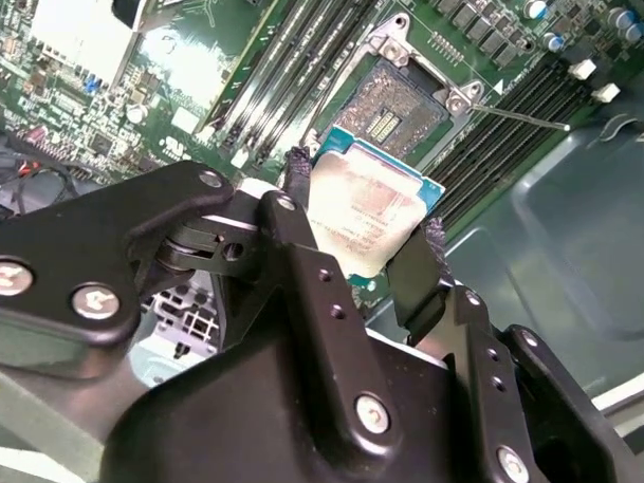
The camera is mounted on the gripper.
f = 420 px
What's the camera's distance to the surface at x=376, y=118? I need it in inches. Approximately 9.5 inches.
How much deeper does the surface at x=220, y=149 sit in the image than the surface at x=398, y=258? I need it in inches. 4.1 inches more distance.
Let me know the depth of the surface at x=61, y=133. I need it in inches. The camera is 10.1 inches from the surface at x=61, y=133.
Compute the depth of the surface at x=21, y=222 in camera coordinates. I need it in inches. 2.6 inches, roughly.
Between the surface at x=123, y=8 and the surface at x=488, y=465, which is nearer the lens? I'd say the surface at x=488, y=465.
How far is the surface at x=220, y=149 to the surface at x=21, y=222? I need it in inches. About 7.8 inches apart.
